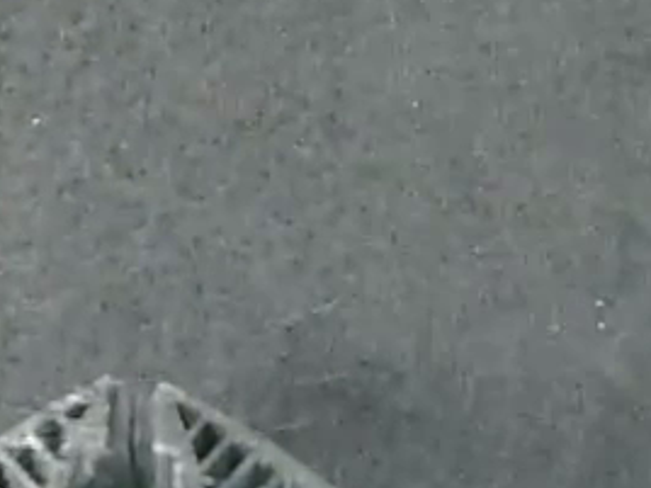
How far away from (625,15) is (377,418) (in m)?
0.080

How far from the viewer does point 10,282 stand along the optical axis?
0.160 meters

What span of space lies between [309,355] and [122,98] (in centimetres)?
5.0

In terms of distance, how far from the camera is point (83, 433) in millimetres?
117

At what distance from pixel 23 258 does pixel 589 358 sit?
0.087 meters

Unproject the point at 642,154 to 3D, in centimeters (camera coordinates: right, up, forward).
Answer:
(5.0, 1.4, 18.3)

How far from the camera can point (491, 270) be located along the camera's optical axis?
6.84 inches

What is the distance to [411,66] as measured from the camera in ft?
0.593

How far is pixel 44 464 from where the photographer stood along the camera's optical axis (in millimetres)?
110

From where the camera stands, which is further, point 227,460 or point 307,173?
point 307,173

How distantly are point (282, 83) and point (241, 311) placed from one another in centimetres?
3.8

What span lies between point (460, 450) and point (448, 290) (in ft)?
0.079

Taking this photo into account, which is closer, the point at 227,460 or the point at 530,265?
the point at 227,460

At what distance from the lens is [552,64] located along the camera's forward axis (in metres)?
0.185

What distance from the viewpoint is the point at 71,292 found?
0.528ft

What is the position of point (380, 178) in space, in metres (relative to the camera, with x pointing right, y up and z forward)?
(0.008, 0.010, 0.175)

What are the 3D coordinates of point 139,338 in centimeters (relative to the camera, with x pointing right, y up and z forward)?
(-2.7, -1.4, 16.0)

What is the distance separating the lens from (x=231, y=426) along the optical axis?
0.116 m

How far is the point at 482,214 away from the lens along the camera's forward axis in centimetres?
17.6

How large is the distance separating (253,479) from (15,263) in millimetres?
68
